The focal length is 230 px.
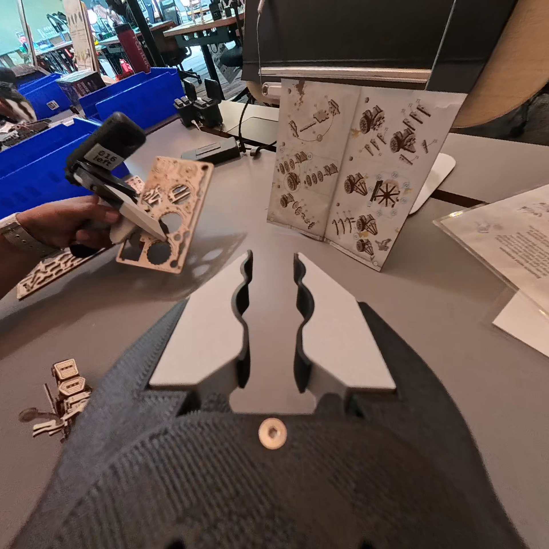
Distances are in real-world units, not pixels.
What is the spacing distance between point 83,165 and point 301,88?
28.6cm

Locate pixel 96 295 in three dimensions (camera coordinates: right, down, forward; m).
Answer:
(-0.262, 0.031, 0.339)

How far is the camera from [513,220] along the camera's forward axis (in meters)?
0.27

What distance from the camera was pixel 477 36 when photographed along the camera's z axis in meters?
0.17

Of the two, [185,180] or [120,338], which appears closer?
[120,338]

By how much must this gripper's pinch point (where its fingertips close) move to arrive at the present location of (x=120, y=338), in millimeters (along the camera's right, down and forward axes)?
(-191, 94, 133)

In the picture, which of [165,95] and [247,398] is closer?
[247,398]

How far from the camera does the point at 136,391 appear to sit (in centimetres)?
6.2

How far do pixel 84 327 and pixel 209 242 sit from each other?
0.20 metres

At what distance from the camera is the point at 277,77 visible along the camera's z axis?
28.7 cm

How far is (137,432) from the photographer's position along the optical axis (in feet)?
0.17

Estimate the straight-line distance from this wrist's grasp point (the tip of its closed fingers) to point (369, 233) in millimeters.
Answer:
157

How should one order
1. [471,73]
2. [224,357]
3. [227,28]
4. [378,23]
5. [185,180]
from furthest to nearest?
[227,28], [185,180], [378,23], [471,73], [224,357]

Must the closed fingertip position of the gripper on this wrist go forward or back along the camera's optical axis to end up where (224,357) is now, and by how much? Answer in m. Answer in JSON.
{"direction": "back", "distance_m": 0.082}

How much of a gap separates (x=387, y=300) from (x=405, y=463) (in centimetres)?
22.1

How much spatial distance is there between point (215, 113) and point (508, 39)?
0.62m

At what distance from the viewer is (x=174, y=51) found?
3443 millimetres

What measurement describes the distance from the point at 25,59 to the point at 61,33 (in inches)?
37.57

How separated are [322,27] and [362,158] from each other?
13.9 centimetres

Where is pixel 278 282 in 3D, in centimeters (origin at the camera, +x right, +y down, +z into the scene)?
(0.4, 1.0, 28.8)

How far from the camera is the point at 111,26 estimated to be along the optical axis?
151.53 inches

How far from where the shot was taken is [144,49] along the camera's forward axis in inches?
111.12

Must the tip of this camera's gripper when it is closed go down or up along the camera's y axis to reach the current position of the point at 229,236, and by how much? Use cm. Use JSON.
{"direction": "up", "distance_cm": 4.6}

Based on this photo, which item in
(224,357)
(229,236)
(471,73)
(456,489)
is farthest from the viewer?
(229,236)

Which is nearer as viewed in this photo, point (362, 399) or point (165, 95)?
point (362, 399)

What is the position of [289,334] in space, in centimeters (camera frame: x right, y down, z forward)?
(1.6, 6.4, 24.5)

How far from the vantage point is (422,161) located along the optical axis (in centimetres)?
20.5
